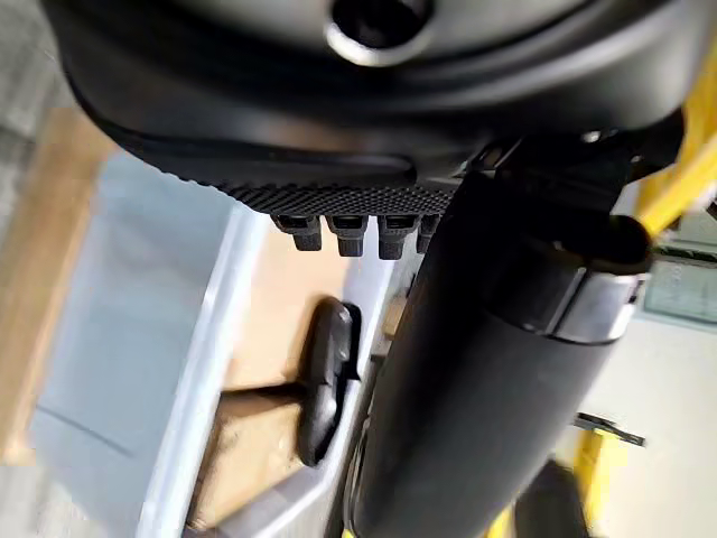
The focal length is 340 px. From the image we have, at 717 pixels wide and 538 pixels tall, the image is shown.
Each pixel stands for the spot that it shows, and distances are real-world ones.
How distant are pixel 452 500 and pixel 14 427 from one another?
0.620 metres

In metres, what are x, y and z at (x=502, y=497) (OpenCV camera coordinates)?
(0.027, 0.045, 0.072)

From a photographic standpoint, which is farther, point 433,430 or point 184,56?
point 433,430

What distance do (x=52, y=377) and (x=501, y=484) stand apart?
570 mm

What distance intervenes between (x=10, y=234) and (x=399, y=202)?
27.12 inches

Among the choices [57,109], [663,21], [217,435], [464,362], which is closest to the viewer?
[663,21]

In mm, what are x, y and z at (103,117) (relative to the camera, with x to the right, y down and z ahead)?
(-45, -27, 55)

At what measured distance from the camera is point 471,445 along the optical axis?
0.065m

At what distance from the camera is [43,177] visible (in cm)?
50.5

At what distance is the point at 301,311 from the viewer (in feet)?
1.840

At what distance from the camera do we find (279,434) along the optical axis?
1.780 ft

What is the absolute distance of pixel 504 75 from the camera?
0.044 m

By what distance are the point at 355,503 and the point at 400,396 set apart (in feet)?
0.138

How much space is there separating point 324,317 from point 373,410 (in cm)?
51.0

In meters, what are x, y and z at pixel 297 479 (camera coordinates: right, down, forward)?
(-0.145, 0.360, 0.620)

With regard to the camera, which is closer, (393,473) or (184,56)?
(184,56)

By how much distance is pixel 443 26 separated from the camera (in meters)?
0.040

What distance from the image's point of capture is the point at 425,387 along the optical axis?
64 millimetres

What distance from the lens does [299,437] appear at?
1.901 feet

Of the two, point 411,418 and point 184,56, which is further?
point 411,418

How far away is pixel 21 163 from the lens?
48.4cm

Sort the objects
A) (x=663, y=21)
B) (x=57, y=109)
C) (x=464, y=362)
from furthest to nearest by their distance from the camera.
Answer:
1. (x=57, y=109)
2. (x=464, y=362)
3. (x=663, y=21)

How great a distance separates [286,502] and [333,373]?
0.722 feet
